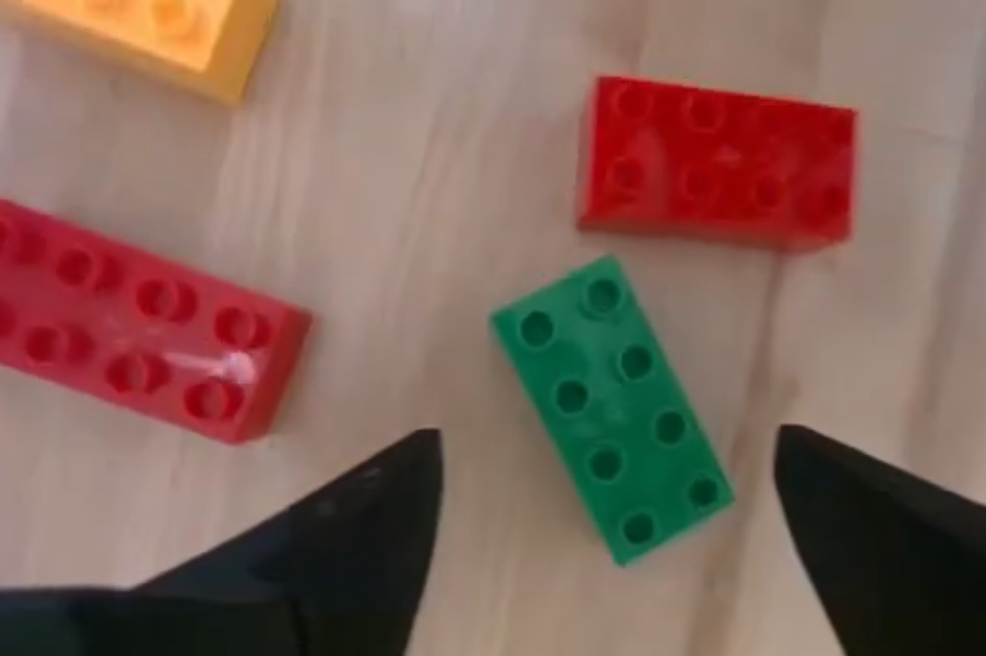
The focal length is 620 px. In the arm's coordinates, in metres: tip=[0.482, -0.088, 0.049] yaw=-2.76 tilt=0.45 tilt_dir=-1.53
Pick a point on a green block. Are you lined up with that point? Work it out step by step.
Green block: pixel (614, 407)
Where the gripper would land: (577, 447)
Offset right in the image ~ 0.008 m
Offset up in the image ~ 0.009 m
Image right, in the arm's axes = (cos(yaw), sin(yaw)) = (cos(-2.76), sin(-2.76)) = (-0.928, -0.372)
Image up, in the arm's axes = (-sin(yaw), cos(yaw)) = (0.372, -0.928)
Move = offset right * image right + offset up * image up = 0.008 * (-0.928, -0.372) + 0.009 * (0.372, -0.928) = (-0.004, -0.011) m
Goal = tip + move = (0.482, -0.088) + (-0.004, -0.011) = (0.478, -0.099) m
Length of the move = sqrt((-0.004)**2 + (-0.011)**2) = 0.012 m
Lined up (within 0.02 m)? 0.012 < 0.02, so yes
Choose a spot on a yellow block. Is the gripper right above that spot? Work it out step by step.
Yellow block: pixel (150, 29)
Where the gripper would land: (577, 447)
Offset right in the image ~ -0.088 m
Offset up in the image ~ 0.086 m
Image right, in the arm's axes = (cos(yaw), sin(yaw)) = (cos(-2.76), sin(-2.76)) = (-0.928, -0.372)
Image up, in the arm's axes = (-sin(yaw), cos(yaw)) = (0.372, -0.928)
Move = offset right * image right + offset up * image up = -0.088 * (-0.928, -0.372) + 0.086 * (0.372, -0.928) = (0.114, -0.047) m
Goal = tip + move = (0.482, -0.088) + (0.114, -0.047) = (0.596, -0.135) m
Length of the move = sqrt(0.114**2 + (-0.047)**2) = 0.123 m
Lined up (within 0.02 m)? 0.123 >= 0.02, so no
